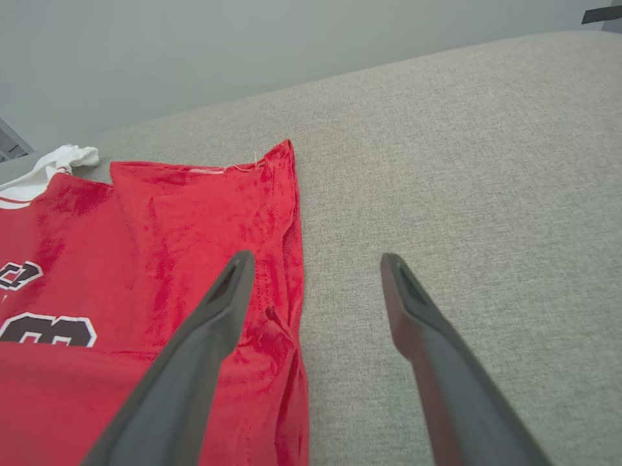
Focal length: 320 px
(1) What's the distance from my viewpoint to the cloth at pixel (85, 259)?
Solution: Roughly 24.3 cm.
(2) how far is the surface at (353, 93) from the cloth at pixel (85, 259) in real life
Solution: Roughly 28.7 cm.
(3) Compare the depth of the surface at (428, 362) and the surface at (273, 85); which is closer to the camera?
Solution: The surface at (428, 362).
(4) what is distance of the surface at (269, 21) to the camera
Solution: Roughly 50.4 cm.
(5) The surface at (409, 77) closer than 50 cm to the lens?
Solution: Yes.
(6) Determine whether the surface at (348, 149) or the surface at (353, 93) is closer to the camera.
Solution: The surface at (348, 149).
